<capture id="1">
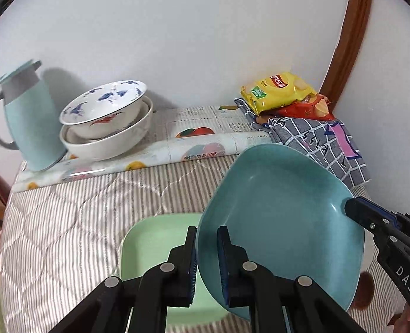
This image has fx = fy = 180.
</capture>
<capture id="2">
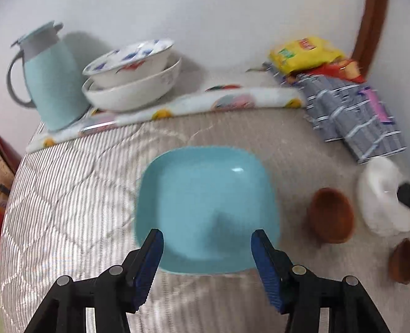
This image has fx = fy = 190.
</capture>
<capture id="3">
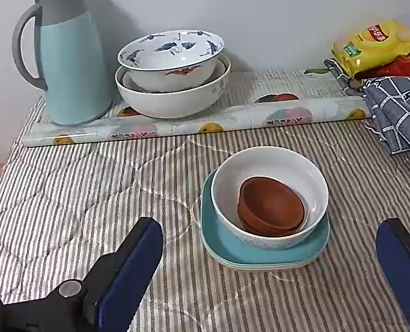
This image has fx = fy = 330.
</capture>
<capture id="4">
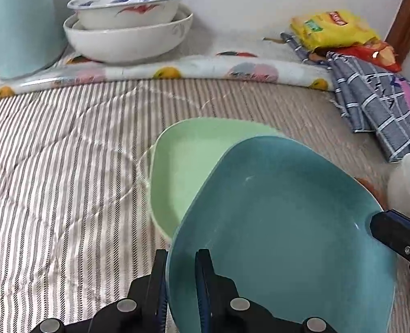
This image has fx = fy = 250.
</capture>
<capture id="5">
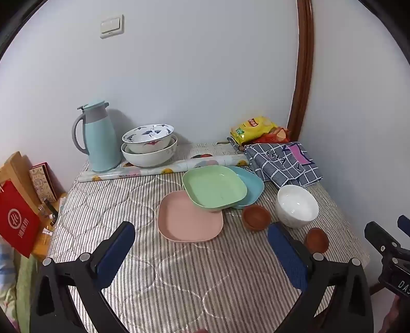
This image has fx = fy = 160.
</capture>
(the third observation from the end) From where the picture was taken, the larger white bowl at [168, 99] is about 0.46 metres away.
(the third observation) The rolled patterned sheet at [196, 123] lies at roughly 0.50 metres from the camera.
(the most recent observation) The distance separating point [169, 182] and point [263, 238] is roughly 0.30 metres.
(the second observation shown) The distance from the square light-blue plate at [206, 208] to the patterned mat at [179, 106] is 0.18 metres.
